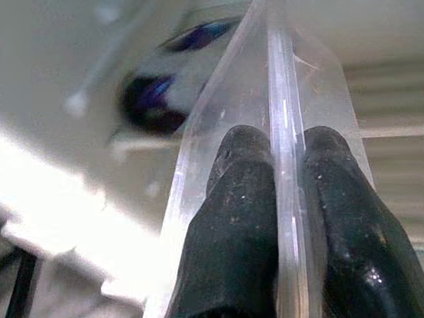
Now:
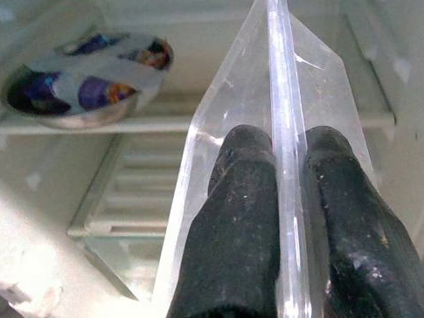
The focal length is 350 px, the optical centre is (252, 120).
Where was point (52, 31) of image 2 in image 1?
[152, 21]
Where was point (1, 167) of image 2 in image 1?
[122, 181]
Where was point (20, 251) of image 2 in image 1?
[148, 262]
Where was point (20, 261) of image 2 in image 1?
[150, 272]
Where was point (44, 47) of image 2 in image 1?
[146, 42]
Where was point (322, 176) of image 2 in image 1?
on the gripper
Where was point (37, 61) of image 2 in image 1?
[142, 60]
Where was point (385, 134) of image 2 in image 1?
out of view
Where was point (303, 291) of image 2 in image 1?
moved
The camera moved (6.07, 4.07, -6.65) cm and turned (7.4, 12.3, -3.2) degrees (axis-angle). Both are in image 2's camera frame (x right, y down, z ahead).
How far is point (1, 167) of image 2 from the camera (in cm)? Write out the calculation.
In image 1: (122, 181)
Lens distortion: small
With the camera's turn undone = (122, 181) rotated by (-7.4, -12.3, 3.2) degrees = (16, 228)
Disparity in y = 228 - 167 = 61 px
Pixels from centre = 228 - 120 = 108 px
Depth = (focal length · move down - pixels from centre · move ahead) / disparity = (350 · 4.07 - 108 · (-6.65)) / 61 = (1424.5 - (-718.2)) / 61 = 2142.7 / 61 = 35.1 cm
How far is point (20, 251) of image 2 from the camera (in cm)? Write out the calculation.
In image 1: (148, 262)
Lens distortion: small
With the camera's turn undone = (148, 262) rotated by (-7.4, -12.3, 3.2) degrees = (37, 327)
Disparity in y = 327 - 251 = 76 px
Pixels from centre = 327 - 120 = 207 px
Depth = (focal length · move down - pixels from centre · move ahead) / disparity = (350 · 4.07 - 207 · (-6.65)) / 76 = (1424.5 - (-1376.55)) / 76 = 2801.05 / 76 = 36.9 cm
